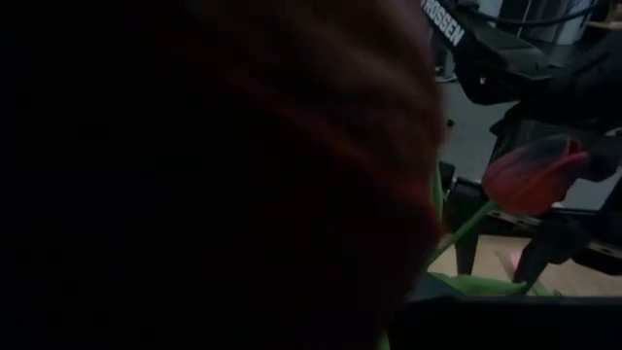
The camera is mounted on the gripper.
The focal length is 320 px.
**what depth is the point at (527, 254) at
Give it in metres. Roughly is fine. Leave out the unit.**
0.25

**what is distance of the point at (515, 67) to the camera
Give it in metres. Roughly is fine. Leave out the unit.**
0.30

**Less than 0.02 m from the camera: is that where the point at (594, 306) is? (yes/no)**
no

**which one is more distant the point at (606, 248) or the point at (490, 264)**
point at (490, 264)

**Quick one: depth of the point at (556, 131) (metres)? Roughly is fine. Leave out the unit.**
0.22

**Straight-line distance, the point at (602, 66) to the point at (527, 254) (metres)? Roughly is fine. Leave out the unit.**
0.15

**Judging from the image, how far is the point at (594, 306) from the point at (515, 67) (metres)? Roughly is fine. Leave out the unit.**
0.33

